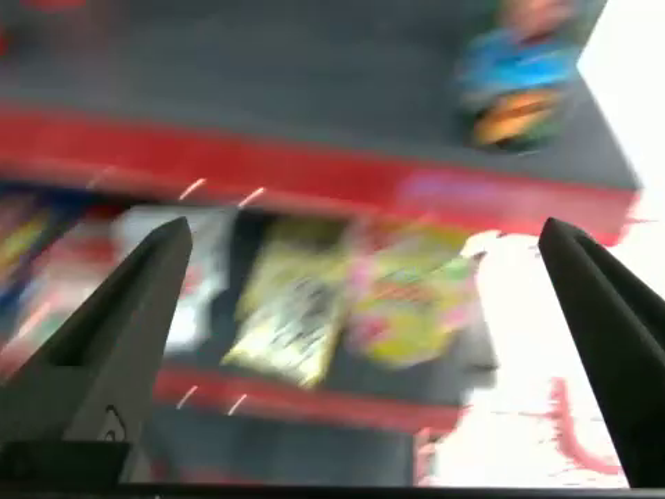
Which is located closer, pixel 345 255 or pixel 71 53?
pixel 71 53

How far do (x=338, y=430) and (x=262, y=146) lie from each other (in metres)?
0.808

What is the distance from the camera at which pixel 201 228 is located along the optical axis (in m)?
0.708

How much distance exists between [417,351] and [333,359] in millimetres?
120

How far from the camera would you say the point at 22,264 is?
2.246 feet

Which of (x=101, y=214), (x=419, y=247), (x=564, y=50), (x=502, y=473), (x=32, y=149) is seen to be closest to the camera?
(x=564, y=50)

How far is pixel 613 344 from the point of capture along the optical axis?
3.48 inches

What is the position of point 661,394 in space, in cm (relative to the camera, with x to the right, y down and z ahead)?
(5.5, 2.4, 7.5)

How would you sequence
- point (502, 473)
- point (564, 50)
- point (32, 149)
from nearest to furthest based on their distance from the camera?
point (564, 50)
point (32, 149)
point (502, 473)

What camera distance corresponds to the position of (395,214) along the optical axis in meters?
0.307

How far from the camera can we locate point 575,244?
106 millimetres

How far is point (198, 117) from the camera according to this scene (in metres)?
0.300

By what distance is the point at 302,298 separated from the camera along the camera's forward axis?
67.6cm

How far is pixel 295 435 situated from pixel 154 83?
81.9 centimetres

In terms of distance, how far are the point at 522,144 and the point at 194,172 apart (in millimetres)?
214

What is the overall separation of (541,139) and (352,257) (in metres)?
0.307

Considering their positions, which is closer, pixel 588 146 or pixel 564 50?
pixel 564 50

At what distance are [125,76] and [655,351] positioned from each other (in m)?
0.355

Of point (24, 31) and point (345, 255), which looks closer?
point (24, 31)

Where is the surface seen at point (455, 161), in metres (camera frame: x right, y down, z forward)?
(0.077, -0.056, 0.288)

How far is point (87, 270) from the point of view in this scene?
65.7 cm

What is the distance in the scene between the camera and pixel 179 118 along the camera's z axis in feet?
0.976

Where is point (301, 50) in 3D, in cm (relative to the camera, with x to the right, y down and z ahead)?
(-2.6, -16.4, 37.1)
